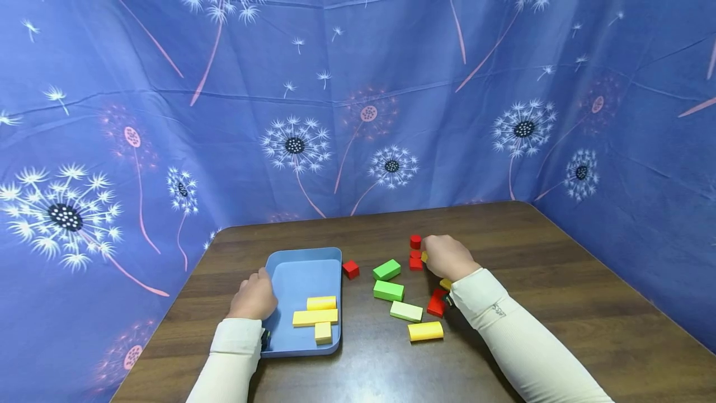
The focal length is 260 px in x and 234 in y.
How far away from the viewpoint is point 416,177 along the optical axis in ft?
2.561

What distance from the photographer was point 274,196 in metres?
0.781

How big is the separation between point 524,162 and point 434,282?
50.7 cm

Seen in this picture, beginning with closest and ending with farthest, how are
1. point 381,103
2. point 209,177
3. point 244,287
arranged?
1. point 244,287
2. point 381,103
3. point 209,177

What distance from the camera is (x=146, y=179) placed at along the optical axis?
0.523 metres

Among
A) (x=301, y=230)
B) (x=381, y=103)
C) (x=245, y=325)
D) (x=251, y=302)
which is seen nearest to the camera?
(x=245, y=325)

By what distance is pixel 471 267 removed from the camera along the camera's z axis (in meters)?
0.453

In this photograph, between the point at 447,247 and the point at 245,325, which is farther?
the point at 447,247

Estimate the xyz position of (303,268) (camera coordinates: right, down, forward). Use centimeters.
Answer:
(-12.0, 18.4, 64.9)

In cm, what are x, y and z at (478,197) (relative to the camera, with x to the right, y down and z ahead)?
(41.8, -1.6, 85.3)

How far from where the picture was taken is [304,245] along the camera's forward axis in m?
0.737

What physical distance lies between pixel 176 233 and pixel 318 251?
0.344 metres

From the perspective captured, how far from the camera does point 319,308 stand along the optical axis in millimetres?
540

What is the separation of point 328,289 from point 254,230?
0.395 metres

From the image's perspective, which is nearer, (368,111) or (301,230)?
(368,111)

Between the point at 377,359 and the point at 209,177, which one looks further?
the point at 209,177

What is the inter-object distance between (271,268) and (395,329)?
343 mm

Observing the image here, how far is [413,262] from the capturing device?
64.3 cm

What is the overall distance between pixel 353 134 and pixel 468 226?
433 mm

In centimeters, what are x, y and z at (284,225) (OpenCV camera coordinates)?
(-22.4, 8.6, 86.7)

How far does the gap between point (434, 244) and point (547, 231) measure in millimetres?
431

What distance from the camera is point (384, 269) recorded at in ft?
1.991

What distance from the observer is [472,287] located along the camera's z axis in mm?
410
